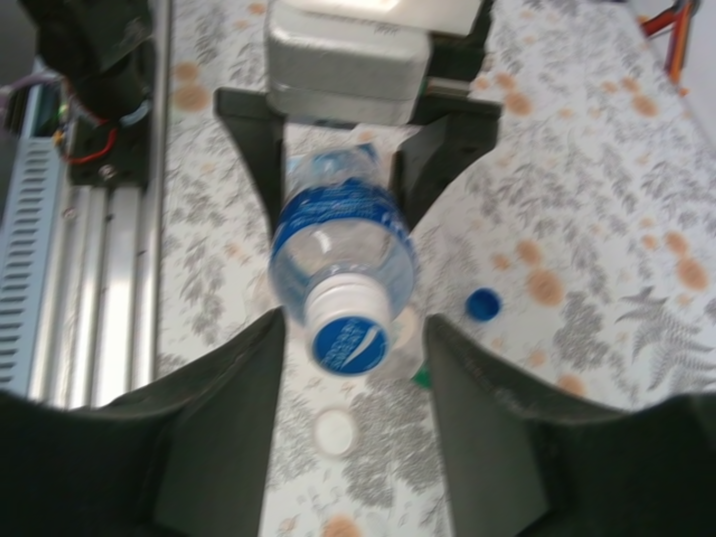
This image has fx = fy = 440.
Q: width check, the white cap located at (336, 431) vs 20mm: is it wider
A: Yes.
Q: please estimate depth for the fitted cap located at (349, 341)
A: 143mm.
